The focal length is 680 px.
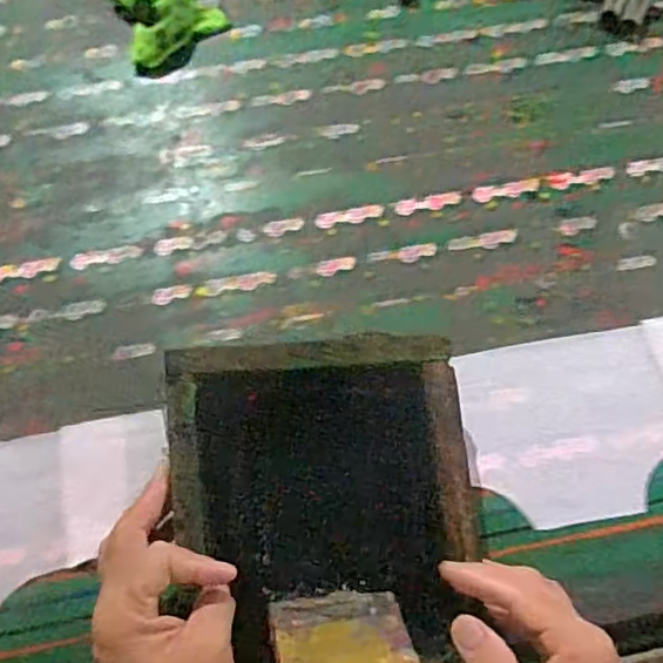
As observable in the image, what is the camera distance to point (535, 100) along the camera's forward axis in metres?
0.713

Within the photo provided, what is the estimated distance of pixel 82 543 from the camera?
20.22 inches

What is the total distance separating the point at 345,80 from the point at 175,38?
0.184 meters

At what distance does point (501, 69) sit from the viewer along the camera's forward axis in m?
0.736

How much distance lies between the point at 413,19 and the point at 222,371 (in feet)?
1.622

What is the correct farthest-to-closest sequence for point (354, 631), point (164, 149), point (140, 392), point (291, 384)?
point (164, 149), point (140, 392), point (291, 384), point (354, 631)

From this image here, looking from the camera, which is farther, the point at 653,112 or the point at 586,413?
the point at 653,112

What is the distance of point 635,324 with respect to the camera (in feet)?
1.972

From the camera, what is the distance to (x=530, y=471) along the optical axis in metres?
0.543

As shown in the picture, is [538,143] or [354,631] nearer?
[354,631]

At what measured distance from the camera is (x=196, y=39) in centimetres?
73.0

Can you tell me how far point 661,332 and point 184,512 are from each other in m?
0.426

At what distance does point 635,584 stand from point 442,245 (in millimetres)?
324

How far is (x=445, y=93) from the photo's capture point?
71.8 centimetres

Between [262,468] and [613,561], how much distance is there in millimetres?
284

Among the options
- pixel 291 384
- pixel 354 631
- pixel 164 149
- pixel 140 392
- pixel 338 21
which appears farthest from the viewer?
pixel 338 21

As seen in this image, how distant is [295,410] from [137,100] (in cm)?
40.7

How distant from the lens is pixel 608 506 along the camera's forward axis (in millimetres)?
531

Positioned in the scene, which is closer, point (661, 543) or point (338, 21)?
point (661, 543)

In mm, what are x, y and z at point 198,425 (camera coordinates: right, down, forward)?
(-92, 65, 466)

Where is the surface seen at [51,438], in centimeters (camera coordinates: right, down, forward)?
(-22.7, 8.6, 53.9)

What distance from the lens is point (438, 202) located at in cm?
65.6

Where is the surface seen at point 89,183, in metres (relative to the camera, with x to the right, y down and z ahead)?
(-0.236, -0.144, 0.662)
